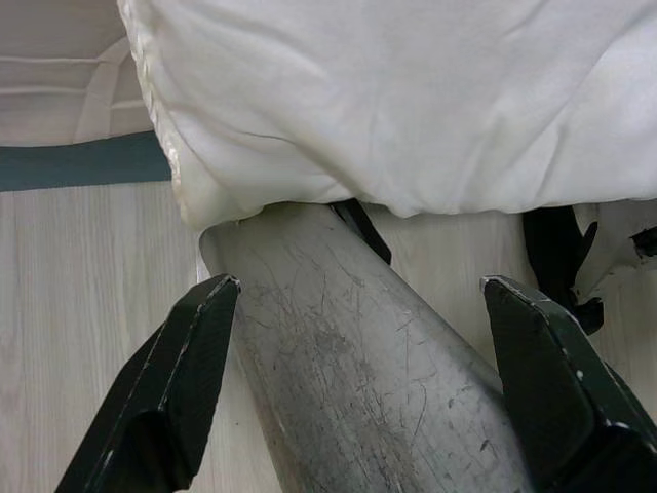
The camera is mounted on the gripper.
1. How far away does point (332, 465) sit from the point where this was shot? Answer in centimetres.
Around 11.0 centimetres.
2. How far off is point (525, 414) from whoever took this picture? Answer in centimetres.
Around 8.6 centimetres.
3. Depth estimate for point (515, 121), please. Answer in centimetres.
Around 15.5 centimetres.
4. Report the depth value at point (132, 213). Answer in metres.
Around 0.525 metres.
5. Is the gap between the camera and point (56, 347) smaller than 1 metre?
Yes.
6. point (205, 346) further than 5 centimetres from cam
Yes.
